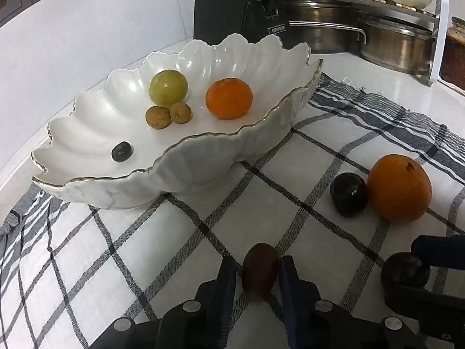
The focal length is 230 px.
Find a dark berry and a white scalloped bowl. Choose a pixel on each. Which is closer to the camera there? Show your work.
Dark berry: at (348, 190), depth ≈ 13.3 cm
White scalloped bowl: at (176, 157), depth ≈ 9.8 cm
Comparison: 9.8 < 13.3
Closer: white scalloped bowl
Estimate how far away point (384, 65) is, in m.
0.318
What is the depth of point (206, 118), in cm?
22.5
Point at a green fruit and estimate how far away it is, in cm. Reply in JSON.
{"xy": [168, 88], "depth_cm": 22.5}
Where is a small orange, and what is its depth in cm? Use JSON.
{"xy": [229, 98], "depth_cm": 19.7}
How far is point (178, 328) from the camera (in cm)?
6.5
